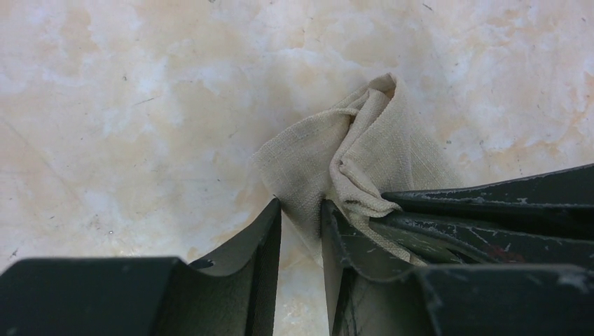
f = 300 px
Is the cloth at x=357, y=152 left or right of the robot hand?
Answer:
right
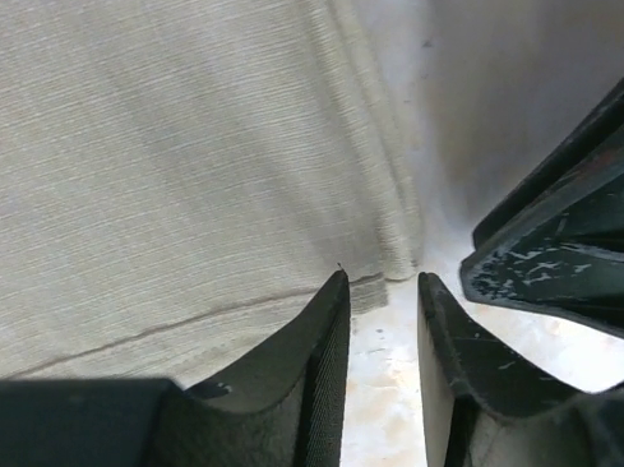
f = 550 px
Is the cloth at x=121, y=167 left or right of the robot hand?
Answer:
left
